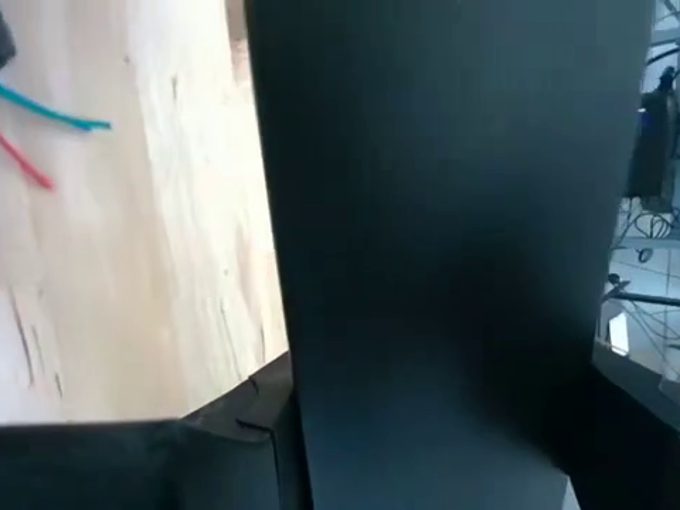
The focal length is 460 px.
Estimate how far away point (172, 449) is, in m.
0.035
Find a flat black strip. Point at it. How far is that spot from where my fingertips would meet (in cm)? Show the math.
Where the fingertips would meet: pixel (440, 336), depth ~ 10.9 cm
Flat black strip: pixel (434, 213), depth ~ 5.8 cm
Forward = object depth - fingertip depth = 5.8 - 10.9 = -5.1 cm
Right of the fingertips ~ -0.6 cm
Down from the fingertips ~ -2.4 cm
Distance = sqrt(forward**2 + right**2 + down**2) = sqrt((-5.1)**2 + (-0.6)**2 + (-2.4)**2) = 5.7 cm
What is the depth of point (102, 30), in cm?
17.8
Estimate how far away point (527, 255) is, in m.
0.063
